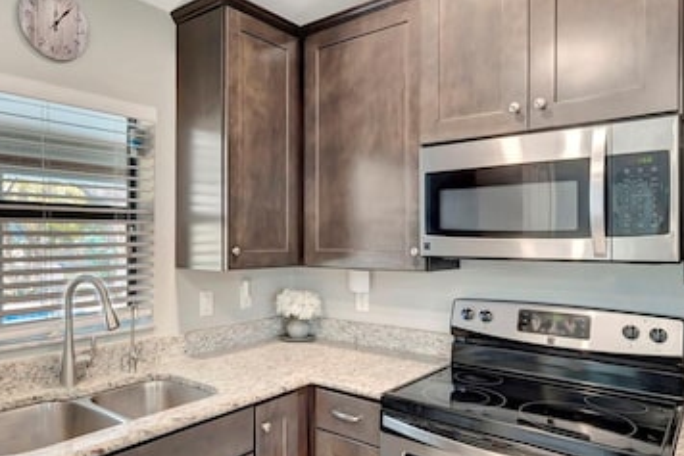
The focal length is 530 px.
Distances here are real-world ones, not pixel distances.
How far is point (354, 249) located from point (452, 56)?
886mm

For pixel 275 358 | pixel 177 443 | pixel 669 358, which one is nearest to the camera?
pixel 177 443

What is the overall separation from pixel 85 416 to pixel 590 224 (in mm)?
1753

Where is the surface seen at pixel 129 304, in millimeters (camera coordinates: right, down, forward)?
(-882, 315, 2091)

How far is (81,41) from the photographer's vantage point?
6.27 feet

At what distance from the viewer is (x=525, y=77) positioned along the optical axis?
1796 millimetres

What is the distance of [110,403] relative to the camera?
1.88m

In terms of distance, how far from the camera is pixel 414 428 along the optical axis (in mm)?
1795

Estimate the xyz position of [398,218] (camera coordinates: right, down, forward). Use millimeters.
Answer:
(218, -44, 2215)

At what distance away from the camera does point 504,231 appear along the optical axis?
1.86 metres

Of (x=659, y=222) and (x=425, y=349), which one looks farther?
(x=425, y=349)

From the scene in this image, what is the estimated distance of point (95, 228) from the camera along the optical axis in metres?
1.98

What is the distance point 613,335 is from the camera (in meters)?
2.00

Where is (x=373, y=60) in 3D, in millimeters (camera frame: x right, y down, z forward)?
(123, -722, 2267)

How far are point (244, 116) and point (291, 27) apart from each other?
550mm

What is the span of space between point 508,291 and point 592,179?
2.42 feet

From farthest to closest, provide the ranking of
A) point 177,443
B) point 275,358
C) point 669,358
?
point 275,358, point 669,358, point 177,443

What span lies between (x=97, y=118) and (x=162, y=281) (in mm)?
745

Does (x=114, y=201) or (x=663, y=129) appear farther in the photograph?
(x=114, y=201)

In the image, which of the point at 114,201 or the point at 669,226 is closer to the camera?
the point at 669,226

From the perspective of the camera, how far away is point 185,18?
2.23m

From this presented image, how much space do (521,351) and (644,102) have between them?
102 cm

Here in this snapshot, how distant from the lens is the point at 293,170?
2472 mm
